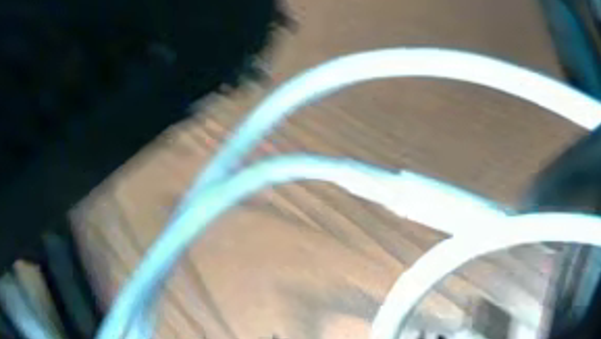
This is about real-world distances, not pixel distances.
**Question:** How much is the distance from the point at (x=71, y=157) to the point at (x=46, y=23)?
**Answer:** About 1.7cm.

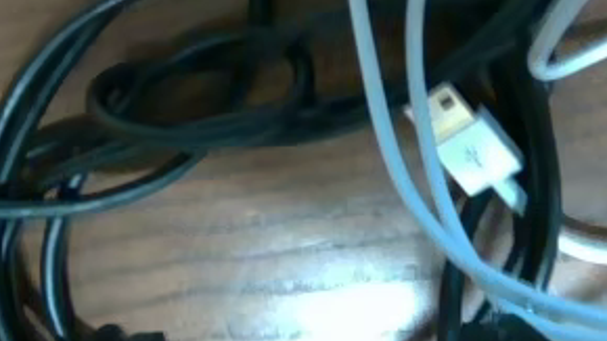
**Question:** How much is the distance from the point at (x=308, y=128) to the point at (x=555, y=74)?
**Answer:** About 5.2cm.

